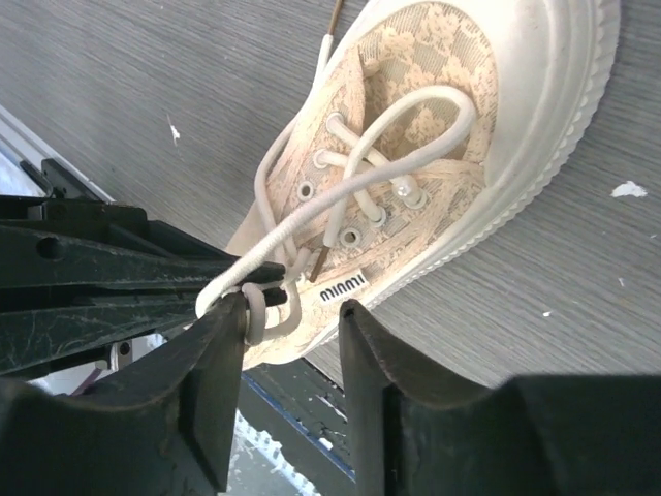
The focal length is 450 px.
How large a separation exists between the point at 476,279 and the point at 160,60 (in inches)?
10.11

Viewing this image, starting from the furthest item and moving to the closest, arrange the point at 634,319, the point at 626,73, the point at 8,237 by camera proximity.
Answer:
the point at 634,319
the point at 626,73
the point at 8,237

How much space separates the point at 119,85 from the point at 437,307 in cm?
29.7

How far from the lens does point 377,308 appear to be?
0.27m

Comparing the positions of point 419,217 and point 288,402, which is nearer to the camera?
point 419,217

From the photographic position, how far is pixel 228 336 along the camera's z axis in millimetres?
114

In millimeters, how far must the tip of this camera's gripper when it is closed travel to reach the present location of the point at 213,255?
55

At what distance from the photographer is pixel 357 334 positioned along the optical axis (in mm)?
108

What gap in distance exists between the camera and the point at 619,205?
0.18 meters

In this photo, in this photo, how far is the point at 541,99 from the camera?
0.468ft

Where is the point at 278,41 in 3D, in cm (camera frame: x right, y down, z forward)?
(-2.9, -11.4, 24.7)

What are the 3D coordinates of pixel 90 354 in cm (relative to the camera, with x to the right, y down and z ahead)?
(-10.4, 4.7, 18.6)

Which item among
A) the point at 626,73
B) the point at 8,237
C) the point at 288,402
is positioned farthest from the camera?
the point at 288,402

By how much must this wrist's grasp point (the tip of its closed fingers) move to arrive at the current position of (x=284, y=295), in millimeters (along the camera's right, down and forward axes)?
(-4, -2, 23)

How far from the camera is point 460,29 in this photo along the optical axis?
0.15 meters

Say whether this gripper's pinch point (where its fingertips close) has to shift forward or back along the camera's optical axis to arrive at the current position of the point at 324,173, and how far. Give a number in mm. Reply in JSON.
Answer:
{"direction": "forward", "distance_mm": 42}

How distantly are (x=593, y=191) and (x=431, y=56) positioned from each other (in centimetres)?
8.5

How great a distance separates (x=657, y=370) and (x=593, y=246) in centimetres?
5.7

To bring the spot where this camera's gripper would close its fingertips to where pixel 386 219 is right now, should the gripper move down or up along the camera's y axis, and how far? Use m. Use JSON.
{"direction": "up", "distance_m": 0.031}

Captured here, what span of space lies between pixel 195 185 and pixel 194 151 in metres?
0.03

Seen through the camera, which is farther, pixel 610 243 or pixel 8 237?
pixel 610 243

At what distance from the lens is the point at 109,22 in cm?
32.8

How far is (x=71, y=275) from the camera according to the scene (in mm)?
144

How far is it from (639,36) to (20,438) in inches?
7.99

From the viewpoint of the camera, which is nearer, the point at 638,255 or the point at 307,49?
the point at 638,255

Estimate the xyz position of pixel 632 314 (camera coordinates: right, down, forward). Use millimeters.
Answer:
(123, 27, 189)

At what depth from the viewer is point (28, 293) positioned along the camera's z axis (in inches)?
5.57
